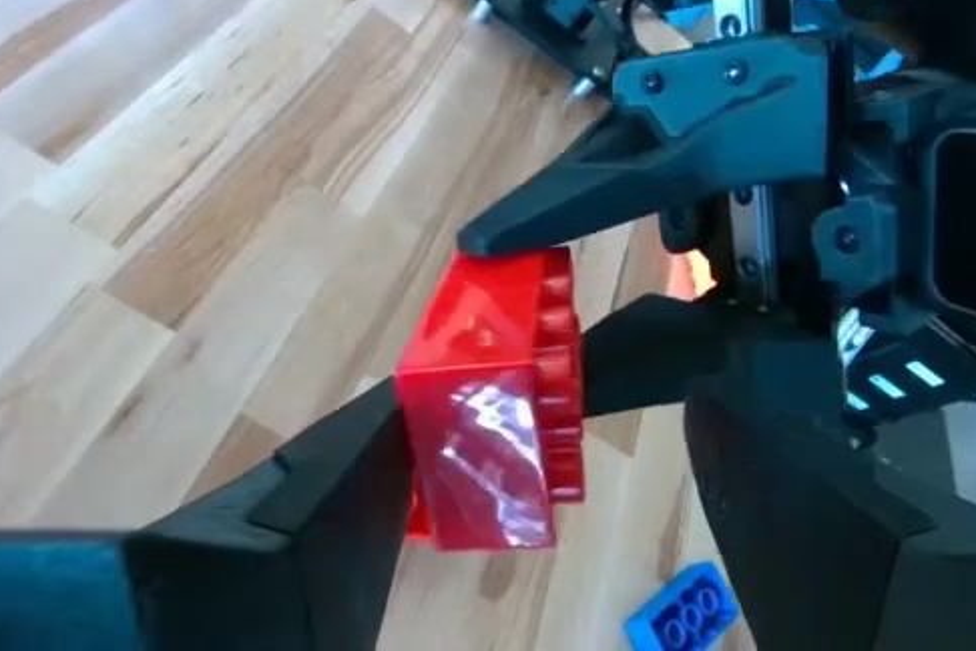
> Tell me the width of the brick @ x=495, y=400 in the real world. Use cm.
2.8 cm
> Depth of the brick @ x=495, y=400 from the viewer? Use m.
0.095 m
